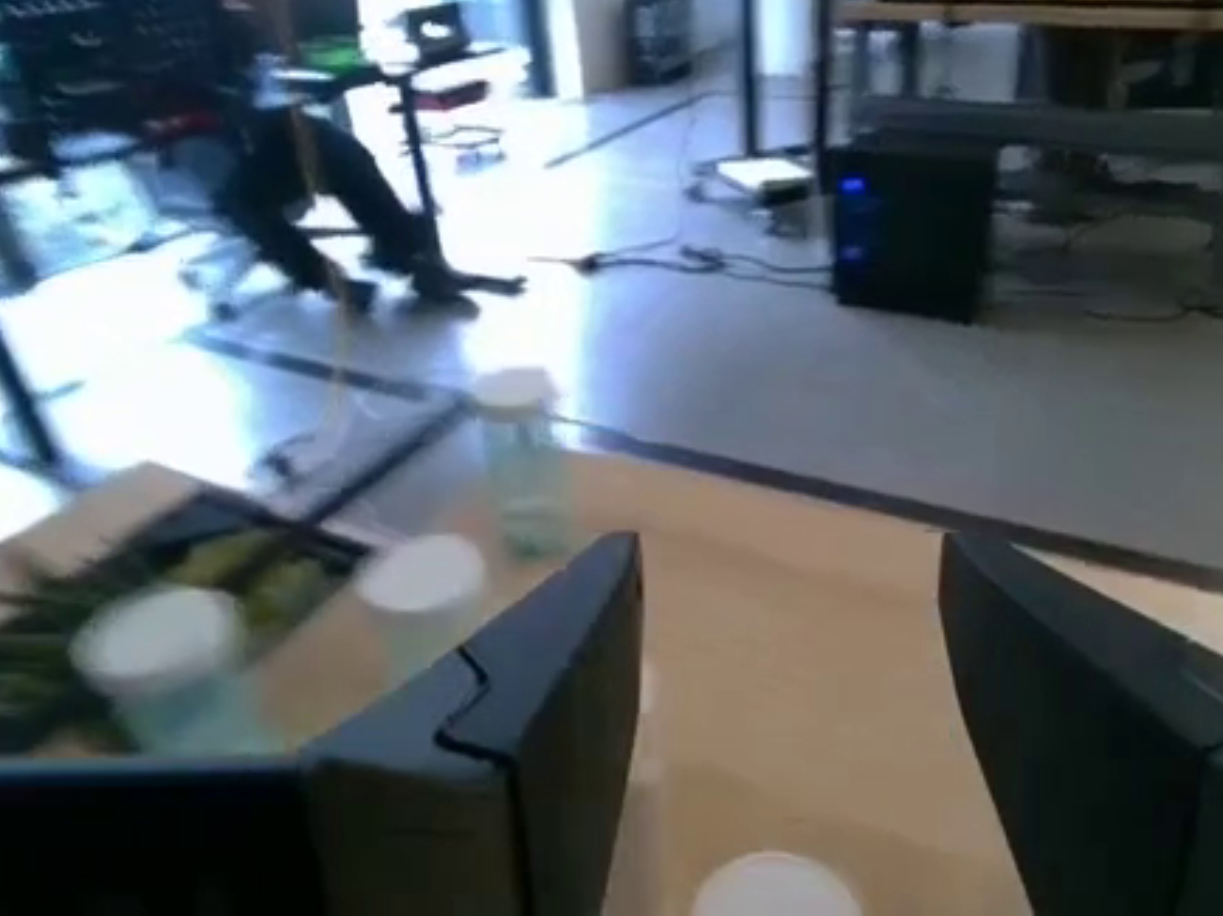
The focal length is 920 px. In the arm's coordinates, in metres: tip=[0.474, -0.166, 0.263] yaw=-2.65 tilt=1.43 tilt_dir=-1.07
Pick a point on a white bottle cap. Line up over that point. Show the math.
White bottle cap: at (167, 635)
Where the gripper would land: (819, 876)
Offset right in the picture: about -0.132 m
Offset up in the picture: about 0.058 m
Picture right, in the arm's axes = (cos(yaw), sin(yaw)) = (cos(-2.65), sin(-2.65)) = (-0.882, -0.472)
Picture up, in the arm's axes = (-sin(yaw), cos(yaw)) = (0.472, -0.882)
Move = offset right * picture right + offset up * picture up = -0.132 * (-0.882, -0.472) + 0.058 * (0.472, -0.882) = (0.144, 0.011) m
New position = tip + move = (0.474, -0.166) + (0.144, 0.011) = (0.618, -0.155) m
Distance to move = sqrt(0.144^2 + 0.011^2) = 0.144 m
Lined up to begin with (within 0.02 m)? 0.144 >= 0.02, so no
